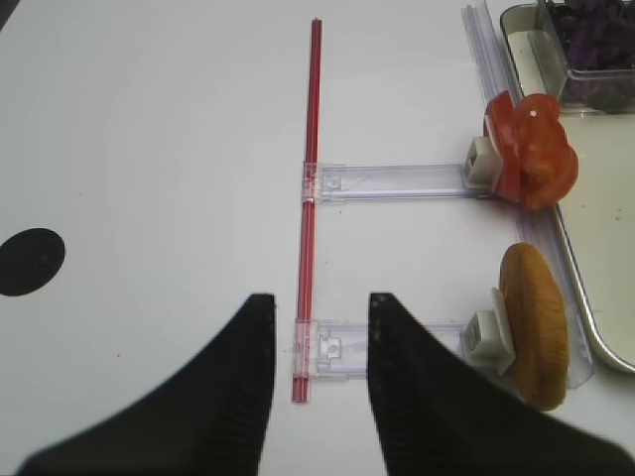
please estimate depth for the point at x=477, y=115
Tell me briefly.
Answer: Close to 0.403 m.
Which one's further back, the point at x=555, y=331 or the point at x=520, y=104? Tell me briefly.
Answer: The point at x=520, y=104, it's more distant.
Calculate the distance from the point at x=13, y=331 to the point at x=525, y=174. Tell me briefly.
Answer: That's roughly 0.349 m.
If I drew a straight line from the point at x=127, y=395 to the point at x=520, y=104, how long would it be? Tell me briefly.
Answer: Roughly 0.315 m.
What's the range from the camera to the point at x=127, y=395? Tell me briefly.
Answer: That's 0.298 m.
